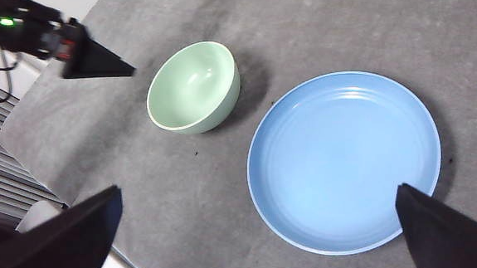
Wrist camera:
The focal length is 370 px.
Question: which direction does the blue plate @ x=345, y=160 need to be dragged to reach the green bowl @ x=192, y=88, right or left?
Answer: left

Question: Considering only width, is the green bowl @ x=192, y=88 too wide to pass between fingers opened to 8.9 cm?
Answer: yes

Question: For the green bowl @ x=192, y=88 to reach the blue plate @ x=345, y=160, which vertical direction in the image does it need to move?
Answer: down

